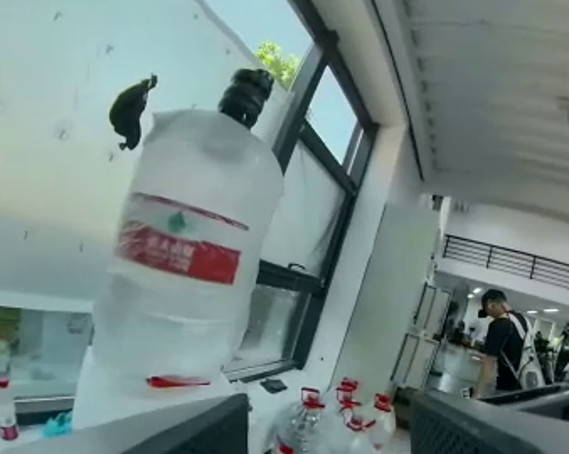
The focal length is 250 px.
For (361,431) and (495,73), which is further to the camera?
(495,73)

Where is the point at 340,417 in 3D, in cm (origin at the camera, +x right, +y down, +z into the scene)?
(25.2, 93.4, 100.3)

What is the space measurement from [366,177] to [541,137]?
162.9 centimetres

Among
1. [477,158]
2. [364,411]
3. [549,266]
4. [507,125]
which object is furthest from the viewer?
[549,266]

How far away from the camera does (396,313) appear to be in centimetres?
156.9

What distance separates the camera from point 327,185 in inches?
70.25

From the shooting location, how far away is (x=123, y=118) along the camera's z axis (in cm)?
79.3

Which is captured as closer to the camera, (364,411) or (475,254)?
(364,411)

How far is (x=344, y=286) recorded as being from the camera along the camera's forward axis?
5.968 ft

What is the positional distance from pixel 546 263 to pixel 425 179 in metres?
6.548

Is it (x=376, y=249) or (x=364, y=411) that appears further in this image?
(x=376, y=249)

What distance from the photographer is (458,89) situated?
5.520ft

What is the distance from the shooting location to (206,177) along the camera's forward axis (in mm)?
378

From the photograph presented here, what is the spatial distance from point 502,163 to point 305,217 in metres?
2.279

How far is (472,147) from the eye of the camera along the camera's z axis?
2183 mm

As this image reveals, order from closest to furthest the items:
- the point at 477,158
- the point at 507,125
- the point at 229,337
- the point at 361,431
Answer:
the point at 229,337, the point at 361,431, the point at 507,125, the point at 477,158

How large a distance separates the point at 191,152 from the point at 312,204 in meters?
1.327

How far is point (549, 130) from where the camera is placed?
1415 millimetres

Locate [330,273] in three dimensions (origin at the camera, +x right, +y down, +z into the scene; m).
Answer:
(0.351, 0.351, 1.898)

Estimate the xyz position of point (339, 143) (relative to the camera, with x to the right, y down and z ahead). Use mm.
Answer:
(398, -641, 1901)

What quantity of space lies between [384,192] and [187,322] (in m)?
1.861

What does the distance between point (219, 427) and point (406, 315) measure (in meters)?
1.779

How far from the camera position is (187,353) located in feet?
1.191
